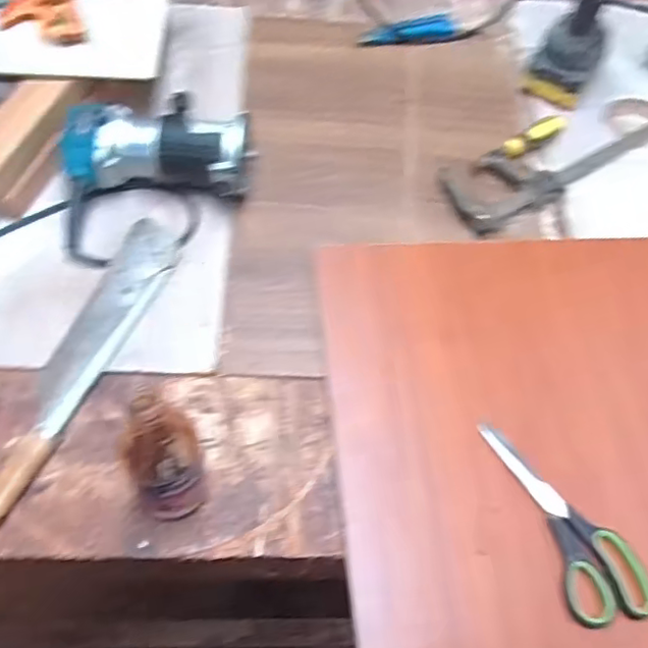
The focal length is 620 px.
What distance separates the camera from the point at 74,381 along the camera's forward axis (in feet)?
1.88

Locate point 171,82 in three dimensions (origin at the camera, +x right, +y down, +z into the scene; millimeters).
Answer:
(-209, -329, 859)

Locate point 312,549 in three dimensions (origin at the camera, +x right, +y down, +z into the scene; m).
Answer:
(-0.010, 0.193, 0.516)

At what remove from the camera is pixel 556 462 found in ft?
1.83

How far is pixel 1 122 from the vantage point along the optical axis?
0.66 meters

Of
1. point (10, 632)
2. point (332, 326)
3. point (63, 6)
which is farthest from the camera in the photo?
point (10, 632)

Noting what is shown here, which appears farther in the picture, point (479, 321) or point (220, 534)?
point (479, 321)

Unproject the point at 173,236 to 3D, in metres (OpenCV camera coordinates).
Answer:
(-0.165, -0.094, 0.678)

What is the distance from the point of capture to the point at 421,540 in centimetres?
50.3

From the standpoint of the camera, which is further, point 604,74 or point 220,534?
point 604,74

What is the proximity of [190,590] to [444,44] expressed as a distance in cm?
109.1

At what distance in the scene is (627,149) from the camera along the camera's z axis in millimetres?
840

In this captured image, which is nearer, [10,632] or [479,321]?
[479,321]

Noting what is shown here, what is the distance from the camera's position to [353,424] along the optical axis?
1.811ft

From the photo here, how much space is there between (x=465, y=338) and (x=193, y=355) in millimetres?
271

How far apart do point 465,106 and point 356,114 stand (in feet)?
0.47

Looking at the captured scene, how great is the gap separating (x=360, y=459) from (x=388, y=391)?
0.07m

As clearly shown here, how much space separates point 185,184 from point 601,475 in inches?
20.80

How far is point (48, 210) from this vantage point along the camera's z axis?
2.273 ft

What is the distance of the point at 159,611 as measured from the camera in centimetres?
120.2

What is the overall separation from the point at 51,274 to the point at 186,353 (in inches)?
6.84

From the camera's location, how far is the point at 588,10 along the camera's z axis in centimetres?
81.4

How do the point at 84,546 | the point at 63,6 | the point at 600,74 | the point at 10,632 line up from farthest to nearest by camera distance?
the point at 10,632 → the point at 600,74 → the point at 63,6 → the point at 84,546
